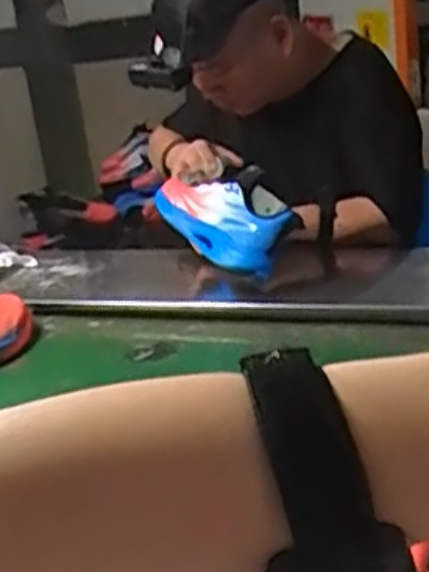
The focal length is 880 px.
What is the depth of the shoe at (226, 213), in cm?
126.0
